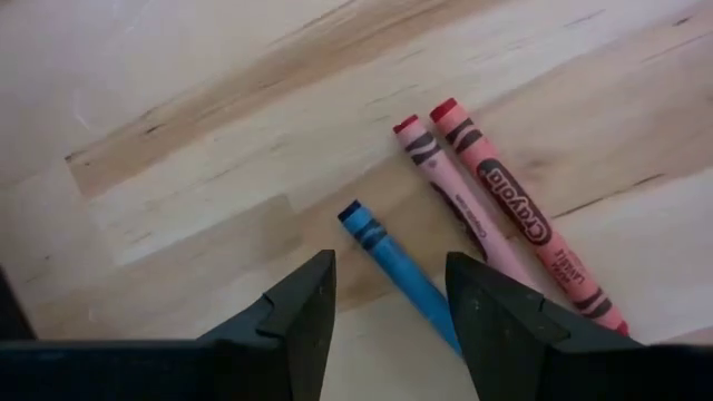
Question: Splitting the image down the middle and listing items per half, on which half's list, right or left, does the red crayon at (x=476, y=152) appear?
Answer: right

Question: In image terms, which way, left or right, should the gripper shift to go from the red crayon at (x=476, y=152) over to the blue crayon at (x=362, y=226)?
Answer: left

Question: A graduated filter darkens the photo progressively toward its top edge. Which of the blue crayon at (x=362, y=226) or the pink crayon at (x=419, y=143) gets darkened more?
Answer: the pink crayon

